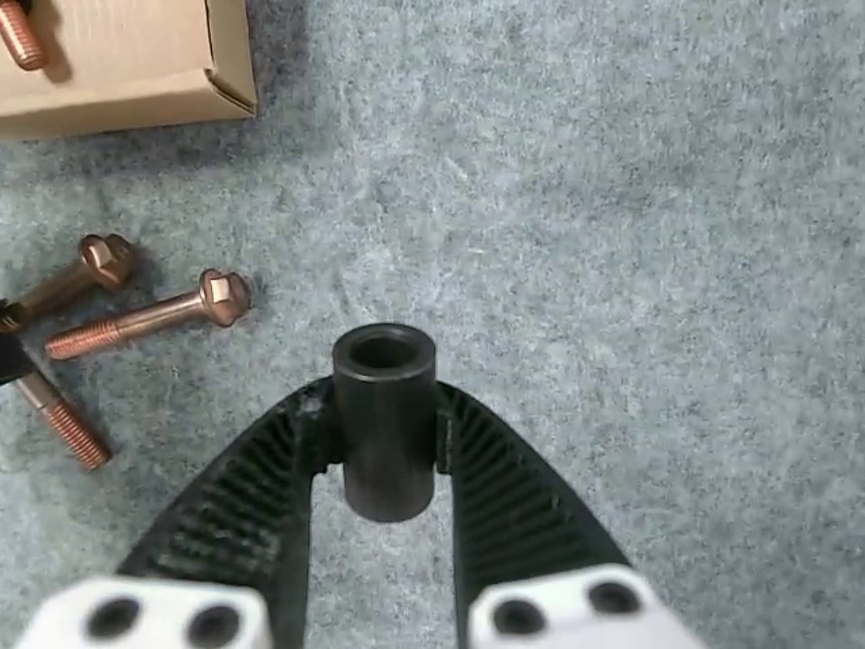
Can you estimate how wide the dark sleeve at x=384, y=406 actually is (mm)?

My estimate is 18 millimeters.

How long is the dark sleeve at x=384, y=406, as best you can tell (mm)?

Estimated 42 millimeters.

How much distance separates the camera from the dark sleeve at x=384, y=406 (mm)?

It's roughly 116 millimeters from the lens.

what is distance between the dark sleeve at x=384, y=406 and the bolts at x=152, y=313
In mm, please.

I get 125 millimeters.

